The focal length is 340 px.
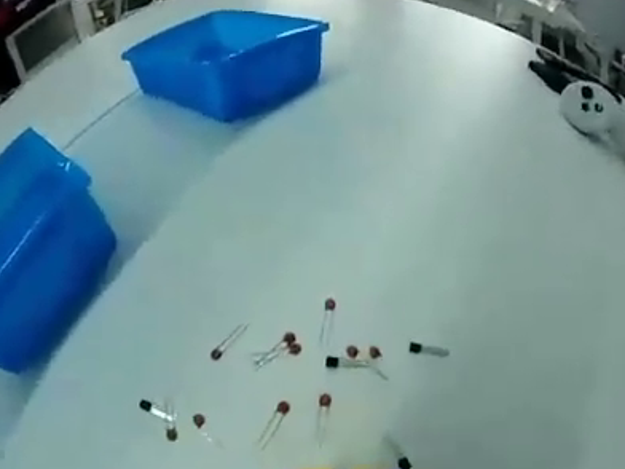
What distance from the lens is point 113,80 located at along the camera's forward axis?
0.358 metres

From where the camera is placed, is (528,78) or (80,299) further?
(528,78)

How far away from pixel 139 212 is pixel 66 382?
11.1 centimetres

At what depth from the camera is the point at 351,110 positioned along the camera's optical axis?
0.831 feet

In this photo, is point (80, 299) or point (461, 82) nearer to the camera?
point (80, 299)

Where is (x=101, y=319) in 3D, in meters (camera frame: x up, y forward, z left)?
(-0.039, 0.152, 0.115)

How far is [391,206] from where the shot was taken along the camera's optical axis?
0.621 ft

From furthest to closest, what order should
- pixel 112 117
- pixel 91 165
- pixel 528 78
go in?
pixel 528 78 > pixel 112 117 > pixel 91 165

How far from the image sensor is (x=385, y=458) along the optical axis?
109mm

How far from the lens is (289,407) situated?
0.406 ft

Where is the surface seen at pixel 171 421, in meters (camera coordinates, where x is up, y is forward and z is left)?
(-0.078, 0.121, 0.064)

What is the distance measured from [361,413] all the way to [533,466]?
8.8cm

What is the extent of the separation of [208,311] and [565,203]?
0.249 m

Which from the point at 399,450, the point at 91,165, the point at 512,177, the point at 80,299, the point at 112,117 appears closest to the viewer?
the point at 399,450

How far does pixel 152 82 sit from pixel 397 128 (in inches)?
8.97

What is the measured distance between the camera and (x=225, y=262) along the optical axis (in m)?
0.169

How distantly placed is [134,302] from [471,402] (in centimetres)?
17.3

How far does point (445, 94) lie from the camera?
27.9cm

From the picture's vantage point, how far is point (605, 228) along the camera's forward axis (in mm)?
187

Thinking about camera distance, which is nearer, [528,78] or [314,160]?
[314,160]

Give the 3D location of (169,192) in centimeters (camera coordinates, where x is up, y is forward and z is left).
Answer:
(3.2, 20.5, 9.2)

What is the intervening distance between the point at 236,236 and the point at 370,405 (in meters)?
0.110

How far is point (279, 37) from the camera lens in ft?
0.738
